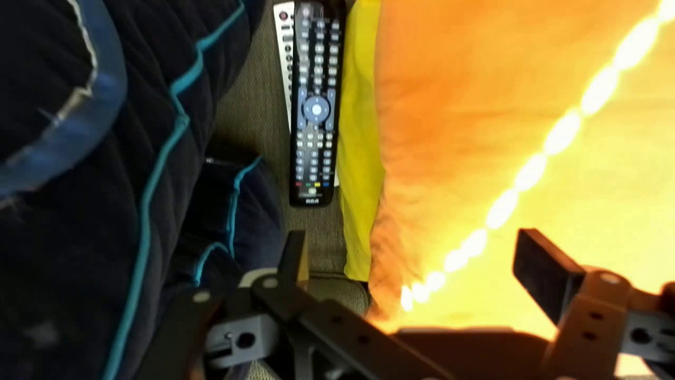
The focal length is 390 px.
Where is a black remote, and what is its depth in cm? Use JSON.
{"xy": [319, 15], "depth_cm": 36.2}
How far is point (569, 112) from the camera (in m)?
0.212
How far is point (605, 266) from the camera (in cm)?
23.9
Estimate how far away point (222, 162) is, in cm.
37.1
